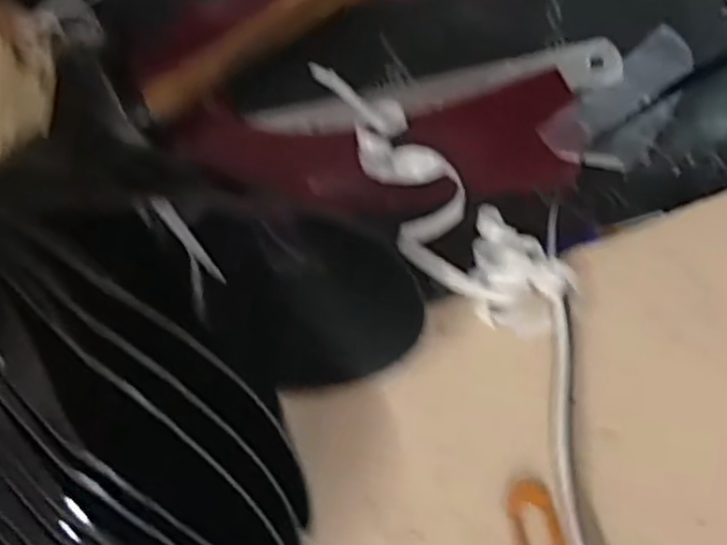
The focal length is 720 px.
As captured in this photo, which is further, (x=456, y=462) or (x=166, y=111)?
(x=166, y=111)

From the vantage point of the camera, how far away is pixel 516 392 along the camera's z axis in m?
0.342

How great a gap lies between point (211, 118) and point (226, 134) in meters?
0.014

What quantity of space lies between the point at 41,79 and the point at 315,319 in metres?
0.235

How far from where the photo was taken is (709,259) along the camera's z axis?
0.346 meters

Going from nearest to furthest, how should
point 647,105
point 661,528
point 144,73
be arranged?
point 661,528 → point 647,105 → point 144,73

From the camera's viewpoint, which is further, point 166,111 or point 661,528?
point 166,111

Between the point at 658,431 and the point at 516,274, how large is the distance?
0.326 ft

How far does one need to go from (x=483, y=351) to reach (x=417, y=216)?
3.19 inches

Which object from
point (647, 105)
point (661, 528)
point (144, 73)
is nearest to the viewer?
point (661, 528)

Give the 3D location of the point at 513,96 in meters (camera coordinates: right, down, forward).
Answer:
(0.085, -0.100, 0.403)

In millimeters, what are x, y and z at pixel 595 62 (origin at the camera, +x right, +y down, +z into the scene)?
(133, -121, 403)

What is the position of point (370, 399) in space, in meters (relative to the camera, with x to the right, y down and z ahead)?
(0.004, 0.060, 0.347)

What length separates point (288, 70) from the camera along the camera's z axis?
16.65 inches

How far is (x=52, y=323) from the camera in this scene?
363 millimetres

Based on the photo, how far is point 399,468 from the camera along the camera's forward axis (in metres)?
0.341

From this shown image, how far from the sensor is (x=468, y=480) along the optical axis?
0.337m

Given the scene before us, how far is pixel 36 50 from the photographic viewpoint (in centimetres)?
43.5

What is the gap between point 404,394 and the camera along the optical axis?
13.61 inches

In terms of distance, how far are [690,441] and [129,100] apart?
0.343m

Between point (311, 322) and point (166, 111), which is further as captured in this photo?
point (166, 111)

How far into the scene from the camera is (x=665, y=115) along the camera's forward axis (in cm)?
38.2

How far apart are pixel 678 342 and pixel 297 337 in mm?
183
